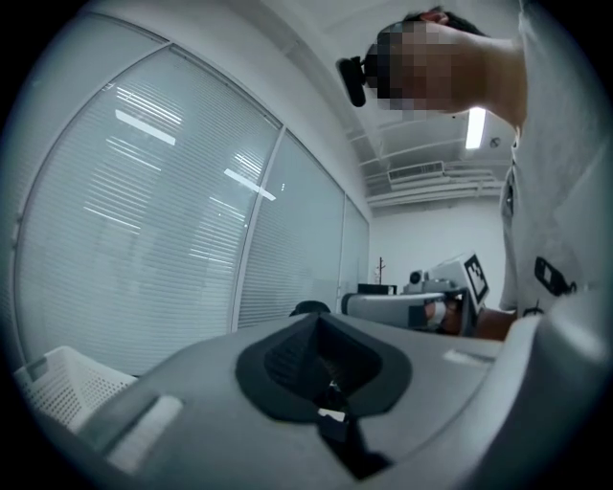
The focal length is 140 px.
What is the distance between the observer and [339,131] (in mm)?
1846

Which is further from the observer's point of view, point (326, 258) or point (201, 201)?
point (326, 258)

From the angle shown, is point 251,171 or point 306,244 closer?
point 251,171

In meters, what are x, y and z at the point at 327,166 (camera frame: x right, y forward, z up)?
(0.173, 1.485, 0.860)

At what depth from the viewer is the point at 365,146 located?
2168mm

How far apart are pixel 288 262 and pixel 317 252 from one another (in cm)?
34.7

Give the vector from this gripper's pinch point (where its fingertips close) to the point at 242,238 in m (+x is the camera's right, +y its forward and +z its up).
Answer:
(-0.386, 0.641, 0.079)

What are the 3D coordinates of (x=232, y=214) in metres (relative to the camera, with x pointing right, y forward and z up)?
(-0.424, 0.709, 0.154)

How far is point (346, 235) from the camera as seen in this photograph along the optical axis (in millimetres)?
1754

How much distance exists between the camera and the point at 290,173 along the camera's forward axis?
41.66 inches

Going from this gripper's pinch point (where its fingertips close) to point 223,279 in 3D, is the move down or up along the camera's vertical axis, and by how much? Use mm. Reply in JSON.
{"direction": "down", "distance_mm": 132}

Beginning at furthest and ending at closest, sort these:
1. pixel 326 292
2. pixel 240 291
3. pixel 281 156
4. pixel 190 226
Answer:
pixel 326 292 > pixel 281 156 > pixel 240 291 > pixel 190 226

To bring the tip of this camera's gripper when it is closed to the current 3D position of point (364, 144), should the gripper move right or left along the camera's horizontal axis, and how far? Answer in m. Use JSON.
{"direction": "right", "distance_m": 0.908}

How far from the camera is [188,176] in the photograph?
0.525m

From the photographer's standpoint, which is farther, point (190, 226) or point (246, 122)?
point (246, 122)

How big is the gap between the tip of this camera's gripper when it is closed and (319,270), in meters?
1.190

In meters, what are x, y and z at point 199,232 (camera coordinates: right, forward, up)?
(-0.524, 0.579, 0.054)

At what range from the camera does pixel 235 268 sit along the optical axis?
70.5 cm

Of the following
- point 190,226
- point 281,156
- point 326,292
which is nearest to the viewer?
point 190,226

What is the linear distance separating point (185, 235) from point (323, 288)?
1.130 metres

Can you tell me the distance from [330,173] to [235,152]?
1.083 metres

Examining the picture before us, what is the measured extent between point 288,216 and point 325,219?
0.480m

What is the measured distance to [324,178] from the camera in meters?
1.438

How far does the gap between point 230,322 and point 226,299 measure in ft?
0.420

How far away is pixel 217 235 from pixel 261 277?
1.126ft

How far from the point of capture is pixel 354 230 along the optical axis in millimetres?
1993

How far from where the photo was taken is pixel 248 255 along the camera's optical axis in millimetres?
767
